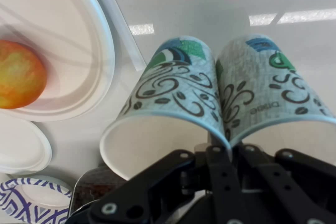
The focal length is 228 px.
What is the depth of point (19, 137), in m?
0.357
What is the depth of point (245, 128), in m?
0.130
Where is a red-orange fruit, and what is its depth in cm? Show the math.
Pixel: (11, 75)
Endpoints: (13, 41), (13, 108)
Size in the image = 108 − 41 = 67 px
Actual size ≈ 7.6 cm
Distance = focal length × actual size / size in the image = 228 × 7.6 / 67 = 25.9 cm
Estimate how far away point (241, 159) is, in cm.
12.4
